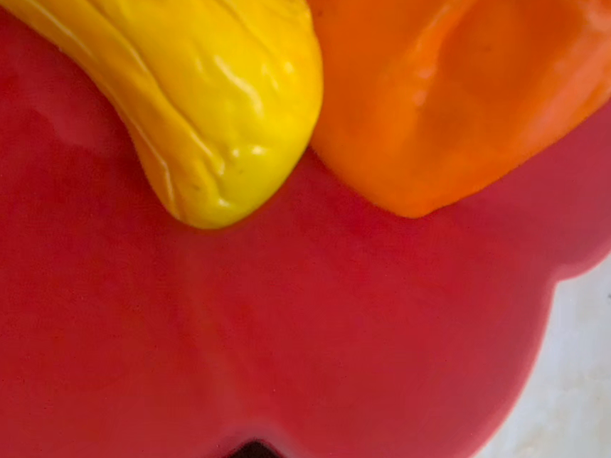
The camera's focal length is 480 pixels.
<question>Check if the surface at (268, 37) is closer to camera than the surface at (420, 176).
A: No B: Yes</question>
<answer>B</answer>
<question>For this image, determine the depth of the surface at (506, 286).
A: 0.062 metres B: 0.267 metres C: 0.128 metres</question>
<answer>C</answer>
<question>For this image, determine the depth of the surface at (307, 294).
A: 0.075 metres B: 0.105 metres C: 0.053 metres</question>
<answer>B</answer>
<question>Tell me the distance from the viewpoint to the surface at (291, 117).
A: 0.134 metres B: 0.200 metres C: 0.089 metres</question>
<answer>C</answer>
<question>How far is the surface at (426, 303) from where the picture was taken?
A: 0.186 metres B: 0.119 metres</question>
<answer>B</answer>
<question>How much distance separates the camera from the surface at (311, 6)?
A: 0.031 metres B: 0.057 metres C: 0.191 metres D: 0.105 metres</question>
<answer>D</answer>
